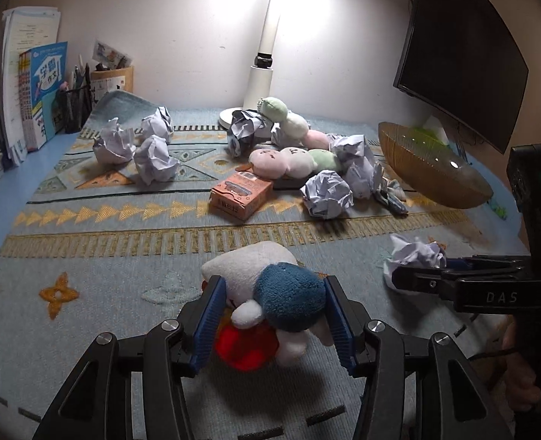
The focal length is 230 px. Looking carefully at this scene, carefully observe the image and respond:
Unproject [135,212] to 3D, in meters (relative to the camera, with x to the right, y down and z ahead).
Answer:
(-0.131, -0.008, 0.198)

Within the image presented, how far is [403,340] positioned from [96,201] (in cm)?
27.4

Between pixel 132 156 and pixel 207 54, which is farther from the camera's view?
pixel 207 54

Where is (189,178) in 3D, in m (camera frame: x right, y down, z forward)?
(-0.094, -0.048, 0.254)

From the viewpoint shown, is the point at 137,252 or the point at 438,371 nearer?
the point at 438,371

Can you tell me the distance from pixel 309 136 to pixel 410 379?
0.952 feet

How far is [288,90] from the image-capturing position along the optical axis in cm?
47.9

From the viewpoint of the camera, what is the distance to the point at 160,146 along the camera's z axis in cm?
21.7

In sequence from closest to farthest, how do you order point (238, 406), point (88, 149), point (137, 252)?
point (238, 406), point (137, 252), point (88, 149)

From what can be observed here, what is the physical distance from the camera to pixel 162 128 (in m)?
0.292

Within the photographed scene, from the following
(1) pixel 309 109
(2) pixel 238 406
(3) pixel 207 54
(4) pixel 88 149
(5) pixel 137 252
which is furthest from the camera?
(1) pixel 309 109

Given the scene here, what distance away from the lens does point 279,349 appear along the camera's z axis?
100 millimetres

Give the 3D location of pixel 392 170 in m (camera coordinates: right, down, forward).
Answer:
(0.231, -0.094, 0.392)

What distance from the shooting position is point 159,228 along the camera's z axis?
0.188m

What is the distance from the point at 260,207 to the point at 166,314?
5.48 inches

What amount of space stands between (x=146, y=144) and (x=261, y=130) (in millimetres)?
146

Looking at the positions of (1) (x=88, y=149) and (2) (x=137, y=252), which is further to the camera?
(1) (x=88, y=149)

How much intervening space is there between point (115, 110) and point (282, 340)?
45.8cm

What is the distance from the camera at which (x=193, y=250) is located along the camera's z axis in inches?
7.03

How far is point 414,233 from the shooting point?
25.0cm

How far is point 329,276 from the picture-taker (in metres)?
0.111

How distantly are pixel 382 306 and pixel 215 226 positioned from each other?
6.27 inches

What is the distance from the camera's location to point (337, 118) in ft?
1.824
